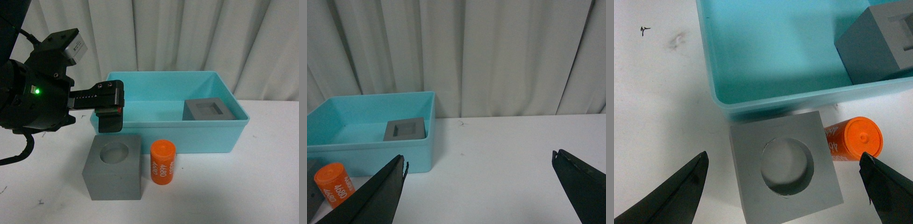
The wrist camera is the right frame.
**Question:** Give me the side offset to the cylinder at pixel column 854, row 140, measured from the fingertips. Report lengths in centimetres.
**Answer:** Around 8.2 cm right.

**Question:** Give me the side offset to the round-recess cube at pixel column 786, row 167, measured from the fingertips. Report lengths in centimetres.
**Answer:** Around 1.2 cm right.

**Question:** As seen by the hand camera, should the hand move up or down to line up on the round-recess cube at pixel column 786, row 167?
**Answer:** Go down.

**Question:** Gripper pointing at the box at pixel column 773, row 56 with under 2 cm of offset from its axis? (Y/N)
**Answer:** Y.

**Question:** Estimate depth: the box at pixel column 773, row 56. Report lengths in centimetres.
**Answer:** 27.8 cm, roughly.

